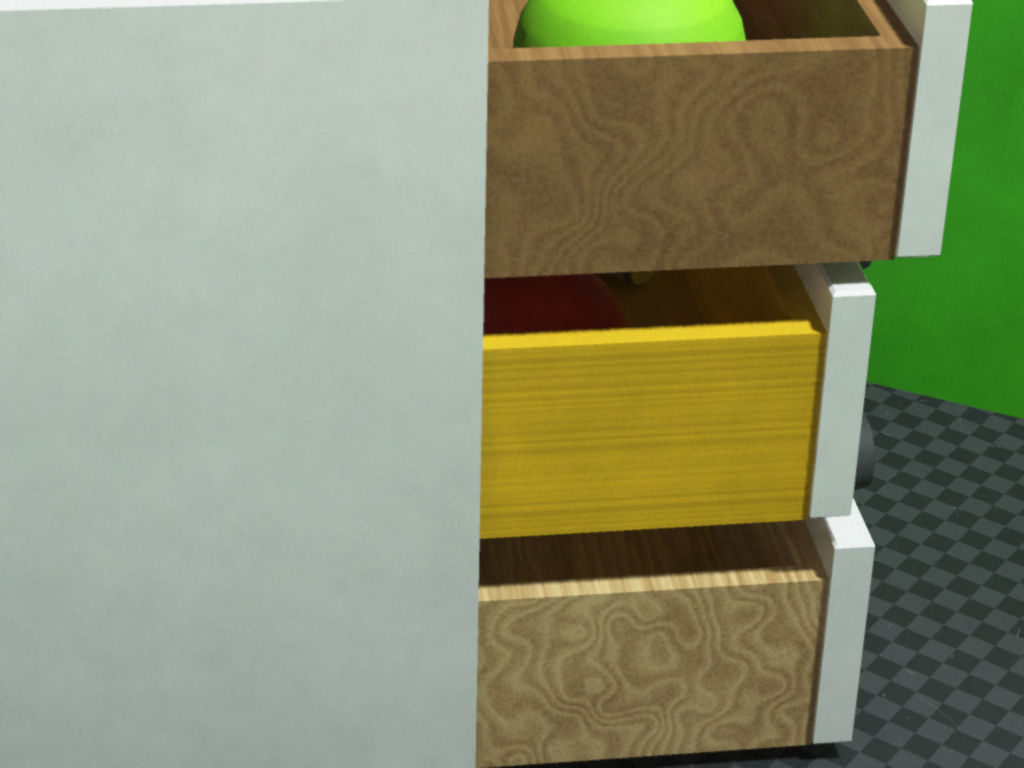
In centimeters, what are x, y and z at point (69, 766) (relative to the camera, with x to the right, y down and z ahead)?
(-12.7, 11.0, 69.0)

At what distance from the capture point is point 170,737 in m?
0.69

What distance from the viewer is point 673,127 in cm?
62.3

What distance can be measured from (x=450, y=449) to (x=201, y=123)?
4.62 inches

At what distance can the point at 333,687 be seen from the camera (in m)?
0.69

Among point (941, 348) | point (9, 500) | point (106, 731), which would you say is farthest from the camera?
point (941, 348)

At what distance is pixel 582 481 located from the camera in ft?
2.22

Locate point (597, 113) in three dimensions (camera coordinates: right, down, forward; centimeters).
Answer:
(2.2, -6.9, 61.9)

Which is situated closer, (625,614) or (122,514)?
(122,514)

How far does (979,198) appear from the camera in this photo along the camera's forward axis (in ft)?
2.89

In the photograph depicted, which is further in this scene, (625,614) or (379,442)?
(625,614)

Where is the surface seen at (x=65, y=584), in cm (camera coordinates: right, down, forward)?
(-12.2, 5.5, 65.8)

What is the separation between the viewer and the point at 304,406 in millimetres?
639

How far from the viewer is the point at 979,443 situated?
0.90m

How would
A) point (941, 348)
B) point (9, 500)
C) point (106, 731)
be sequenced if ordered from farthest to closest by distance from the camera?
point (941, 348) → point (106, 731) → point (9, 500)

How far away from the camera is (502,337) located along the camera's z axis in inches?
25.84

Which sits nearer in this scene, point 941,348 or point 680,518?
point 680,518

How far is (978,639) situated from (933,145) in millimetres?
224

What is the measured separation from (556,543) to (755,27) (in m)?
0.19

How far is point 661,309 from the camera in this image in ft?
2.60

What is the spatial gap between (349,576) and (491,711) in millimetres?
75

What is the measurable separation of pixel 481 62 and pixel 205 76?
0.222 feet

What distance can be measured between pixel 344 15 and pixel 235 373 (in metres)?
0.10
